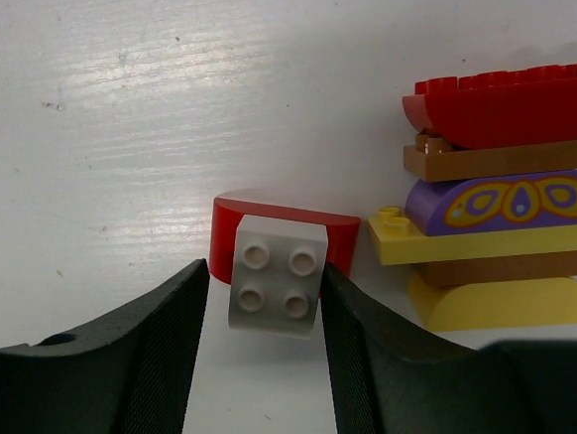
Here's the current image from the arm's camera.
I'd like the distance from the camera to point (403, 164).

157 mm

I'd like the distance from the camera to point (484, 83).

124 mm

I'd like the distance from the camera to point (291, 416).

196 mm

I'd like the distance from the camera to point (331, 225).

152 mm

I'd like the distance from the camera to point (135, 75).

155 mm

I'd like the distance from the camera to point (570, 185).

127 mm

